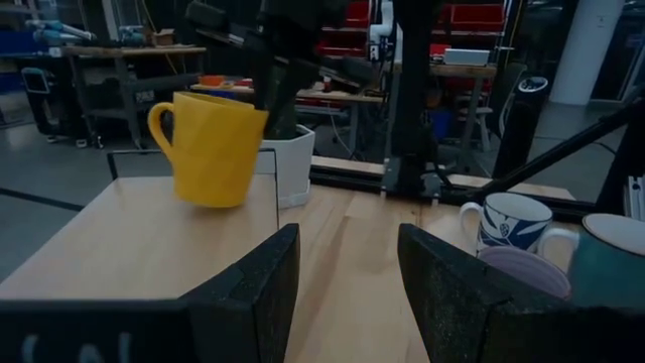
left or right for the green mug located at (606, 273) Right, as far as I can tell.
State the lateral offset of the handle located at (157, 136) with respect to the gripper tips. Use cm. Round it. Estimate: 18 cm to the left.
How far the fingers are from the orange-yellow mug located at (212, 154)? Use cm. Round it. roughly 22 cm
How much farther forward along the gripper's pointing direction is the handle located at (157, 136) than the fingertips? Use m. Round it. 0.22 m or so.
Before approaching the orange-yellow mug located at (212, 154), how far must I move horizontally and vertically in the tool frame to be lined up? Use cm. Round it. Go 11 cm to the left and 2 cm down.
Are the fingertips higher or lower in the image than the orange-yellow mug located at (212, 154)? The fingertips are lower in the image.
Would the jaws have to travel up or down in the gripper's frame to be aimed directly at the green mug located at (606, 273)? In gripper coordinates, the vertical direction toward the green mug located at (606, 273) is down.
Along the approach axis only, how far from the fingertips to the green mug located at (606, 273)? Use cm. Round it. Looks like 21 cm.
